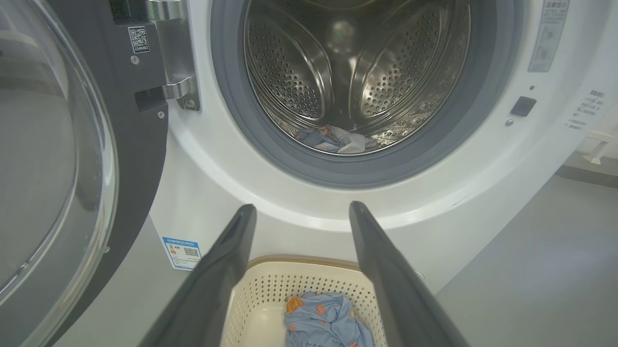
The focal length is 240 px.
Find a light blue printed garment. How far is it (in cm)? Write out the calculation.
Position in the image: (322, 324)
Opposite edges: (284, 319), (355, 319)
Size in pixels = 355 - 284 = 71 px
Physical size ≈ 13.0 cm
Depth = focal length · physical size / size in pixels = 240 · 13.0 / 71 = 43.9 cm
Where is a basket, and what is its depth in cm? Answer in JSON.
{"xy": [275, 281], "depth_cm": 44.4}
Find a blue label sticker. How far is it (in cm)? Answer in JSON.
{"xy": [183, 249], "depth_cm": 44.1}
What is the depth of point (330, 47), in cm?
54.4
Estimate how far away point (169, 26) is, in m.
0.22
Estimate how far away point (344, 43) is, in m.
0.54
